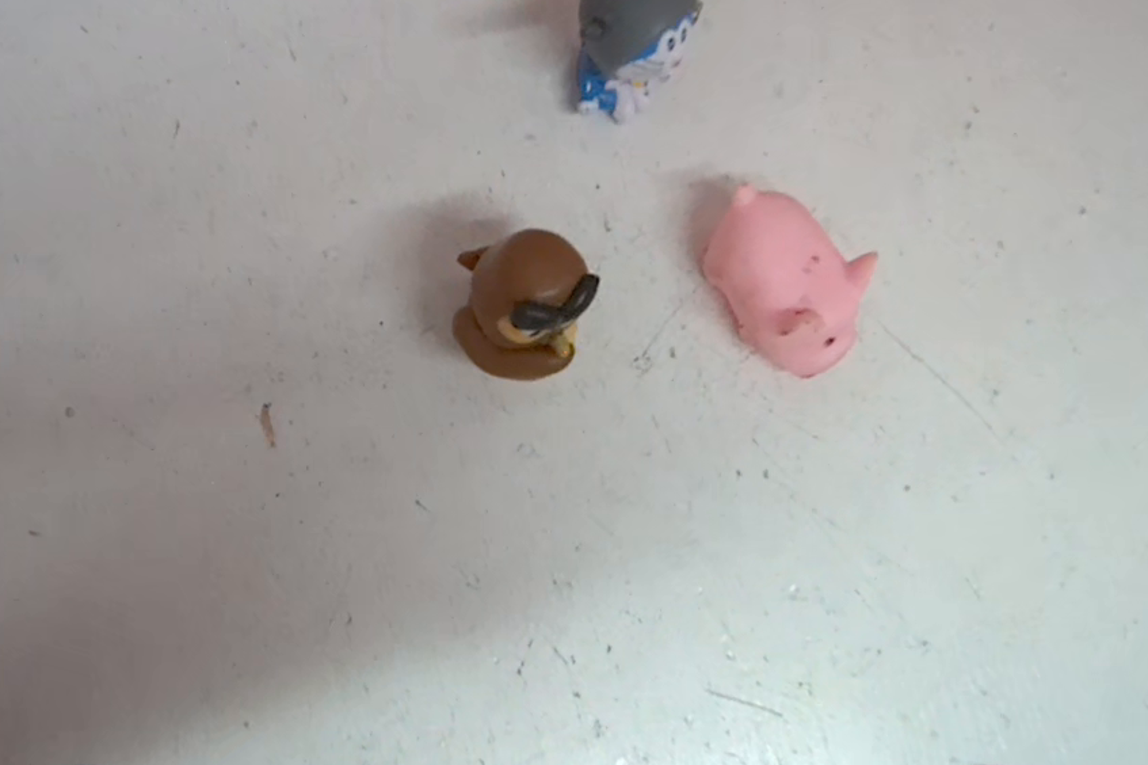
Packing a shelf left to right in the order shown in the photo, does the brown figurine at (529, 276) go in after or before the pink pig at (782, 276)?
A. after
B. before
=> B
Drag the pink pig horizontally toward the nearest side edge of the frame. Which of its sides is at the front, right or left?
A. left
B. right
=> B
